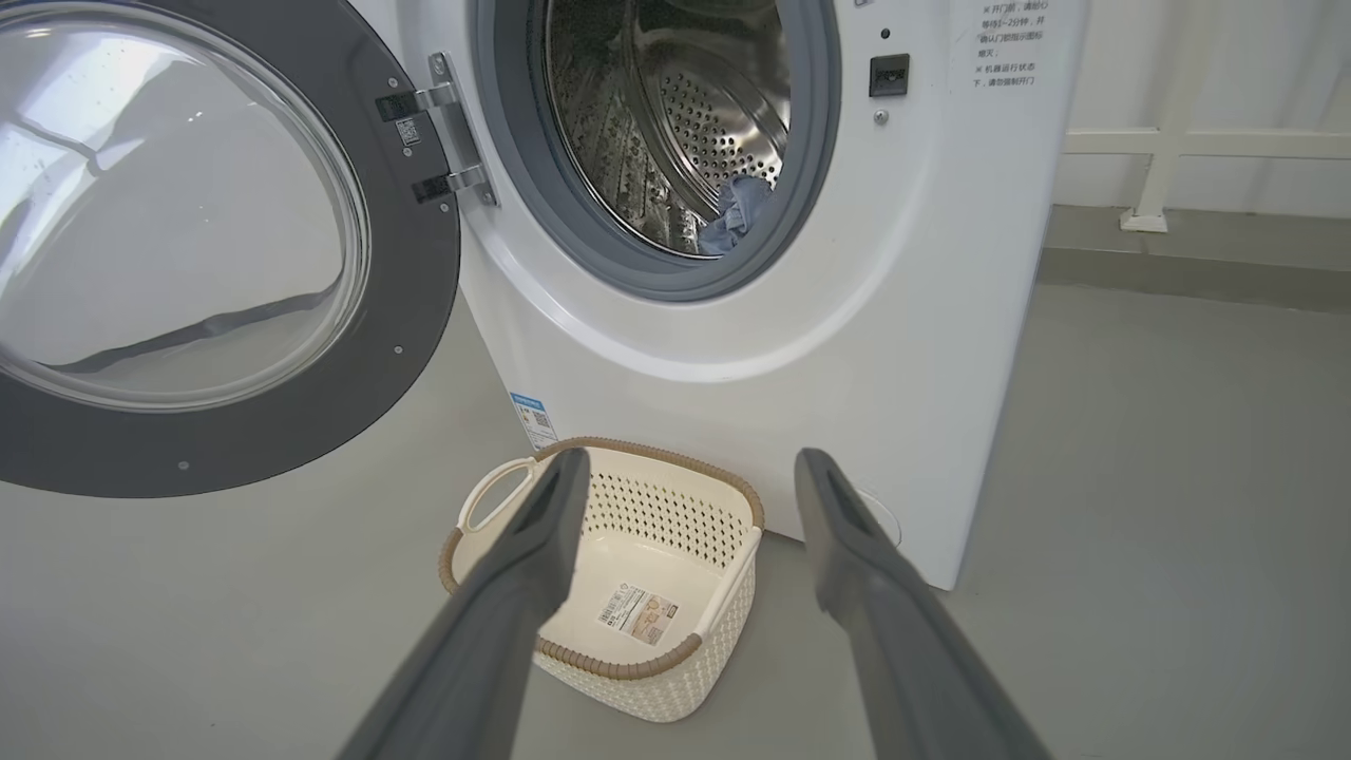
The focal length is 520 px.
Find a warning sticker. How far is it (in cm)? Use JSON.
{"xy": [640, 613], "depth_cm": 52.6}
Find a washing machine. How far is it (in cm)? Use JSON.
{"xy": [292, 165], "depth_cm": 38.8}
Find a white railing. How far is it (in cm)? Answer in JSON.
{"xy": [1169, 140], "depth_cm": 77.5}
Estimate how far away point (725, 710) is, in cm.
43.6
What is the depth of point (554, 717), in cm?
45.8
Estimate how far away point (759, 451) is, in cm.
49.3
